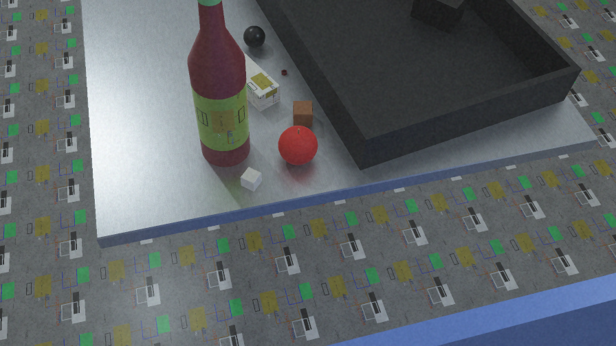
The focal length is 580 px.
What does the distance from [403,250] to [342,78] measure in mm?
1014

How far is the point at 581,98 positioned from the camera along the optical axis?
2.356 m

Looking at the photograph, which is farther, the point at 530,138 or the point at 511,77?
the point at 511,77

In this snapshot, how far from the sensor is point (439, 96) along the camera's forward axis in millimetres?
1000

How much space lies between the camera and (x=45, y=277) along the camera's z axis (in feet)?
5.878

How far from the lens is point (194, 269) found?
1.829m

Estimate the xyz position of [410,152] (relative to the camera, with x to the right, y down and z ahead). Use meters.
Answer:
(0.162, -0.033, 0.923)

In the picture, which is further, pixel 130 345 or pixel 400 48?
pixel 130 345

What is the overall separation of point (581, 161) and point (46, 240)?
1.898 metres

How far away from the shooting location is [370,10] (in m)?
1.130

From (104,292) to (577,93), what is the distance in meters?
1.954

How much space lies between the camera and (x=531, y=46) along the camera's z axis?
1.025 m

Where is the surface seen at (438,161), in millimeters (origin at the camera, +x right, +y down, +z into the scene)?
(207, -18, 919)

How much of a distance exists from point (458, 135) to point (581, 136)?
210 millimetres

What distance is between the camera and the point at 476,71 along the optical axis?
104.1 centimetres

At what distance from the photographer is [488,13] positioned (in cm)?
110.6

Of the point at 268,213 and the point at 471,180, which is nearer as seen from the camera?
the point at 268,213
